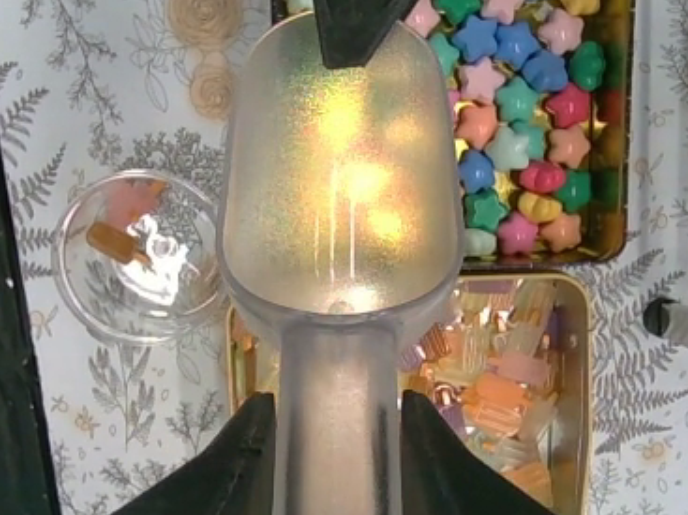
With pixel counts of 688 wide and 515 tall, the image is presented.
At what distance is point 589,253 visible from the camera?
384 millimetres

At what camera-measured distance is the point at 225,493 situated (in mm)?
91

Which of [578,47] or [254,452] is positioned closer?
[254,452]

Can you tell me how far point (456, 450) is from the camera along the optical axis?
0.11 meters

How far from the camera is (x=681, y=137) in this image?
41.6 centimetres

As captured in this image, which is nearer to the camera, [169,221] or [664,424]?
[169,221]

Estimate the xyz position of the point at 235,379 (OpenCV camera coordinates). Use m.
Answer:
(-0.059, 0.067, 0.398)

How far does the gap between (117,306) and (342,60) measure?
0.28 m

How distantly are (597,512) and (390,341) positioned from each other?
1.172 feet

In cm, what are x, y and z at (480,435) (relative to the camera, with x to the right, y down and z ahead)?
(7.9, 10.3, 41.6)

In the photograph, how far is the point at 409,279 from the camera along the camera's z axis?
0.15 metres

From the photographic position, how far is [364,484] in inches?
5.18

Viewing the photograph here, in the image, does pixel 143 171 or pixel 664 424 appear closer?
pixel 143 171

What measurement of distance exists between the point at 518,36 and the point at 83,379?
0.30m

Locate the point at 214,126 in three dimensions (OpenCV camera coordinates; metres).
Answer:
(-0.068, -0.069, 0.398)

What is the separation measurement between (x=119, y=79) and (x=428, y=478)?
0.34m

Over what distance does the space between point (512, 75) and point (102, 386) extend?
0.921ft

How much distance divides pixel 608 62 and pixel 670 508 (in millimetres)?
273

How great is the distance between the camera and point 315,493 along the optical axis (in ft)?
0.43

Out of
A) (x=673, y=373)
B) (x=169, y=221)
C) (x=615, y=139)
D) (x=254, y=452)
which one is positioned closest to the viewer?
(x=254, y=452)

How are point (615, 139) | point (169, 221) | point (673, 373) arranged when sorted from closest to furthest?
point (615, 139)
point (169, 221)
point (673, 373)

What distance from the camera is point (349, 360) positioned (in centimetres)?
14.2

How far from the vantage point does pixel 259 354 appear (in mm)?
407
